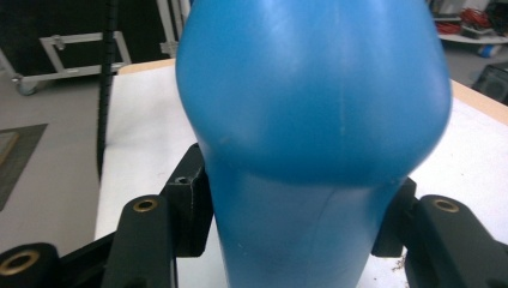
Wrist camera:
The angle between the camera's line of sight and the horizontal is 41°.
